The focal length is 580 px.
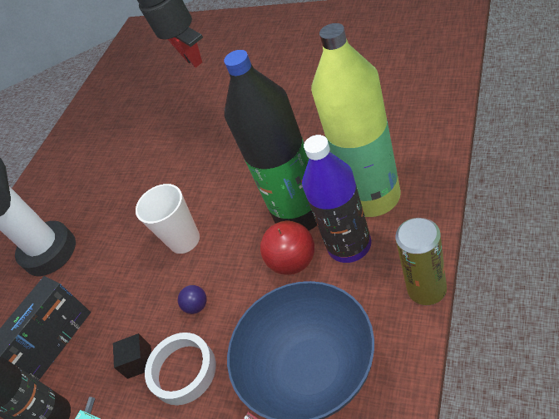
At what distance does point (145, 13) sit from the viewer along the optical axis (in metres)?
0.82

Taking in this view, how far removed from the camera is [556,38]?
209.8 centimetres

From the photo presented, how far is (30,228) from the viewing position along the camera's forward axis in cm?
96.2

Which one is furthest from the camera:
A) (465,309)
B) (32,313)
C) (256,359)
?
(465,309)

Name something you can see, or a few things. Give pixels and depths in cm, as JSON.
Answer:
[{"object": "bottle", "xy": [356, 120], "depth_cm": 74.1}, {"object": "cup", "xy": [172, 226], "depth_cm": 89.3}]

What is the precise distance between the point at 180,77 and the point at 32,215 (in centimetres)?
46.8

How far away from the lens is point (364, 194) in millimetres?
854

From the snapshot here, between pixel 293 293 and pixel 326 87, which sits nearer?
pixel 326 87

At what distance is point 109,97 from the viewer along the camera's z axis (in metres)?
1.30

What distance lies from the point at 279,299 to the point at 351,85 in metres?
0.30

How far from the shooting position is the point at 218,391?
0.79 m

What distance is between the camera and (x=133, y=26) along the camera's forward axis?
57.96 inches

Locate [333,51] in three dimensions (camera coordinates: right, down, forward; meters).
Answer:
(0.064, -0.189, 0.695)

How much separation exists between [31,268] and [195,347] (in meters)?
0.35

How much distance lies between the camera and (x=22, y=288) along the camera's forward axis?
1.01m

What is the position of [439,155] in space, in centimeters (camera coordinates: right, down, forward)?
(25.9, -8.8, 93.3)

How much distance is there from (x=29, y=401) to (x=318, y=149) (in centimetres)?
49.3

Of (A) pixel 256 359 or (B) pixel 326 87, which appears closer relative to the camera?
(B) pixel 326 87
